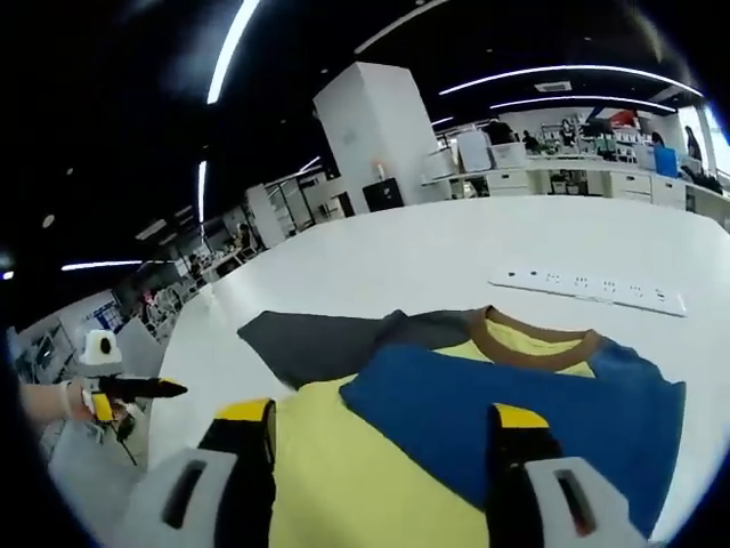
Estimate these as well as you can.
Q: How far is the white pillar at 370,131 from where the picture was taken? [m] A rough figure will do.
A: Approximately 2.27 metres.
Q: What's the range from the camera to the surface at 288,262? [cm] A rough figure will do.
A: Approximately 88 centimetres.
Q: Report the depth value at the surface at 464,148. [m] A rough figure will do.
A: Approximately 1.82 metres.
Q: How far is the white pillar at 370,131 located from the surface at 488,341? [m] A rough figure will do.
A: Approximately 2.79 metres.
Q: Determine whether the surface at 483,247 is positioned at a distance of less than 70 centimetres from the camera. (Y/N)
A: Y.
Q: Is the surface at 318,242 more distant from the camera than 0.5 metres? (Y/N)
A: Y.
